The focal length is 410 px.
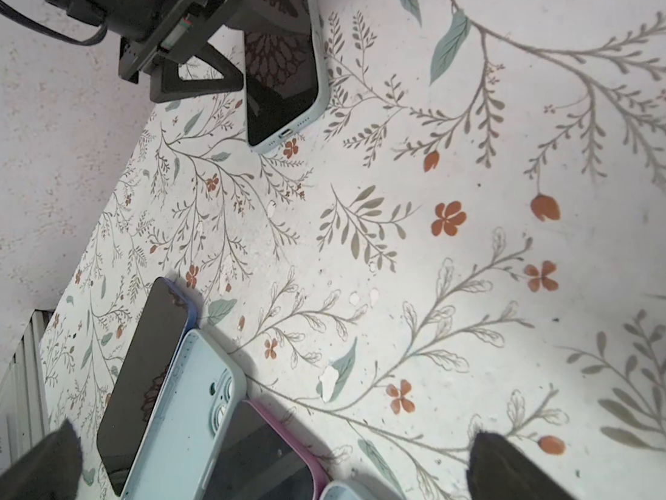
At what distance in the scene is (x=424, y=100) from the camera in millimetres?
225

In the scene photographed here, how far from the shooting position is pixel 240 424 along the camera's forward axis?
235mm

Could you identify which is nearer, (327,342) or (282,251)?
(327,342)

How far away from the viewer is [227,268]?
0.293 m

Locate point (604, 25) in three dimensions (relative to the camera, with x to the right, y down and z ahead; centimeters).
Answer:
(11.1, -8.8, 18.1)

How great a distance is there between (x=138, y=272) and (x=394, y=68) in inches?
11.31

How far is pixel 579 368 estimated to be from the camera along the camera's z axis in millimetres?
159

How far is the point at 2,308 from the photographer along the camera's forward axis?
51.3cm

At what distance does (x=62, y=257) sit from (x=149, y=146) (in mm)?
237

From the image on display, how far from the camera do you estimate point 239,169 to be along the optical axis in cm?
31.6

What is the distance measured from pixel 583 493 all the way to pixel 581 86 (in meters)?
0.142

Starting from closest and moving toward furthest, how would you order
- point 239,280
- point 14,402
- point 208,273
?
point 239,280 → point 208,273 → point 14,402

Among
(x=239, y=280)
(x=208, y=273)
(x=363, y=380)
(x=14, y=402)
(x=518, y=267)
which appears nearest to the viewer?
(x=518, y=267)

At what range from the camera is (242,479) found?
22.6 cm

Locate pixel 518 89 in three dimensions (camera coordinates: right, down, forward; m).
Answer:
(0.083, -0.069, 0.196)

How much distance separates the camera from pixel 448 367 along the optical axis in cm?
18.6

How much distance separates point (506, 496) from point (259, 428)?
162 millimetres

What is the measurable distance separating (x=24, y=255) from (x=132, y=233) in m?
0.227

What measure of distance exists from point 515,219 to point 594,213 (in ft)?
0.087

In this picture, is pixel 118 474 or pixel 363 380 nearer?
pixel 363 380

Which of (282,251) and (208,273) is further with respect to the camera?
(208,273)

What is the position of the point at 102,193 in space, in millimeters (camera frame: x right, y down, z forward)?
(-324, -74, 529)

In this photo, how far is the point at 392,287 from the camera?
21.0 centimetres
